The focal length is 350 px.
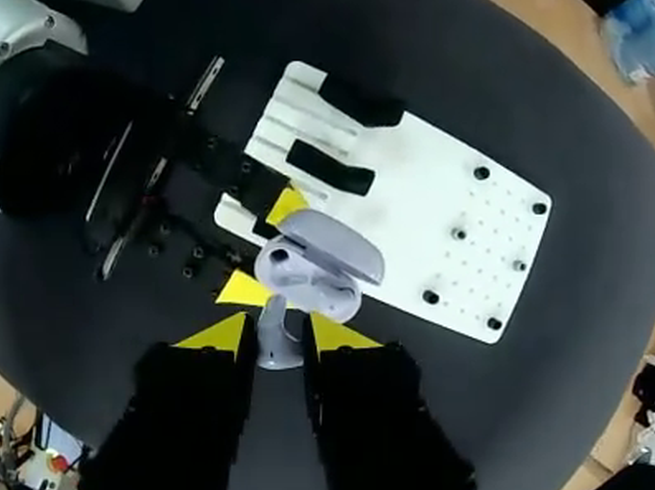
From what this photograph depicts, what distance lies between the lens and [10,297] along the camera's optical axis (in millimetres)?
263

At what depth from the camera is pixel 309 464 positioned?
315 mm

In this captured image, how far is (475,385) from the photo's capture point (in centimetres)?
32.4

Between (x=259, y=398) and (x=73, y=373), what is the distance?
0.660ft

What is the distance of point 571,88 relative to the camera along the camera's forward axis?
0.31m

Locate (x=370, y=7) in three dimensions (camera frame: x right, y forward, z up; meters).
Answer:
(0.048, 0.280, 0.226)

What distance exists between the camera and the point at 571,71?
309 mm

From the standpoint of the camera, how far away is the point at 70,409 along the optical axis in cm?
28.5

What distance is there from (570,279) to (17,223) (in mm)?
599

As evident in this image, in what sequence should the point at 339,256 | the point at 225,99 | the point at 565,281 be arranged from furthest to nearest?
the point at 565,281, the point at 225,99, the point at 339,256

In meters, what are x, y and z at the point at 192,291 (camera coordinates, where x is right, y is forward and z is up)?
(-0.115, 0.284, -0.042)

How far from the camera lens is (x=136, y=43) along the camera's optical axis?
258mm

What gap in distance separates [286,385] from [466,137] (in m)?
0.28

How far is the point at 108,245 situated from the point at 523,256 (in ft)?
1.13

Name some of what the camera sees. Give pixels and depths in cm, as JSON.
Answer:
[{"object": "case", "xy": [319, 256], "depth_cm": 14.7}]

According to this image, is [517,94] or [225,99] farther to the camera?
[517,94]

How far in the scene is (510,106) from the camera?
303 millimetres

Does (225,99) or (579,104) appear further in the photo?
(579,104)
